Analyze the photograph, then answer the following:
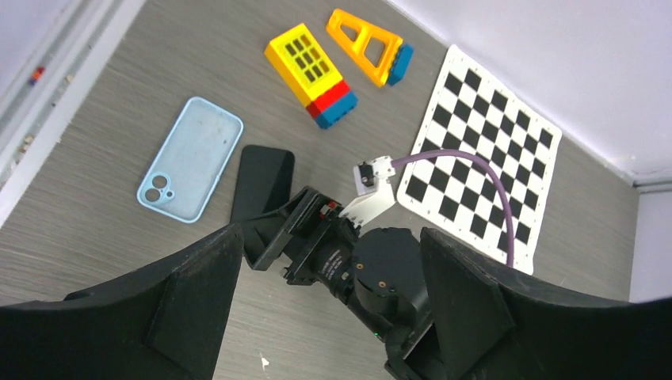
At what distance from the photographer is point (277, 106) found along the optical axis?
1.609 ft

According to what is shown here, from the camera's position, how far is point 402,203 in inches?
21.89

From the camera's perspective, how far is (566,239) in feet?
2.353

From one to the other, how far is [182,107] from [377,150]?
290mm

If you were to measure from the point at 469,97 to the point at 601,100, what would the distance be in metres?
0.270

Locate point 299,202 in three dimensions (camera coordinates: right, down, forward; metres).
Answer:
(-0.035, 0.011, 0.332)

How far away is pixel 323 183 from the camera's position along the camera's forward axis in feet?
1.656

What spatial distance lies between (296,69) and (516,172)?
0.479m

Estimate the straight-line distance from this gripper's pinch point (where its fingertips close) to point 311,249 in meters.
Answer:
0.199

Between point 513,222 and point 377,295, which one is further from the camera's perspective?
point 513,222

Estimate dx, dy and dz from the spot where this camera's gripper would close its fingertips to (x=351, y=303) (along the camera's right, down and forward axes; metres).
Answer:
(0.018, 0.088, 0.173)

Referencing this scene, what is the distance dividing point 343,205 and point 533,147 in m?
0.460

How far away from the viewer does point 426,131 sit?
0.595 meters

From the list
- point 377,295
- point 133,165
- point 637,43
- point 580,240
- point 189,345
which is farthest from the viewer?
point 580,240

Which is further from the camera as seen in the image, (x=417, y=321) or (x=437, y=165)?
(x=437, y=165)

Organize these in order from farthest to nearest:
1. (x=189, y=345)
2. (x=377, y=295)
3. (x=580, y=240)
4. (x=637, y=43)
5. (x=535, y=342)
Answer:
(x=580, y=240), (x=637, y=43), (x=377, y=295), (x=189, y=345), (x=535, y=342)

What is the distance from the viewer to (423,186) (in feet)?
1.897

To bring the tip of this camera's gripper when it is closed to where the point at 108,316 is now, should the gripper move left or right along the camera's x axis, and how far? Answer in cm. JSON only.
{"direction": "left", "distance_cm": 3.9}

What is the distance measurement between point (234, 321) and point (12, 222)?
0.260 metres

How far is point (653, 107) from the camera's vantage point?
2.117 feet

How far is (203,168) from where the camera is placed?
436 millimetres

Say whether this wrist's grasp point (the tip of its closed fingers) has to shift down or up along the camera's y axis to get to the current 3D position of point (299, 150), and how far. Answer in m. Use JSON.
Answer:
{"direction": "up", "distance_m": 0.076}

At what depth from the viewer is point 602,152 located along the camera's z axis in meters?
0.799

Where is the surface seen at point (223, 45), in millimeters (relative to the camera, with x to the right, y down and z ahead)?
(-156, -201, 469)

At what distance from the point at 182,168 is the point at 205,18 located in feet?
0.693

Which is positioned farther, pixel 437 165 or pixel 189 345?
pixel 437 165

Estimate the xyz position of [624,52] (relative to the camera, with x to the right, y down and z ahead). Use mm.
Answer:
(477, -229, 561)
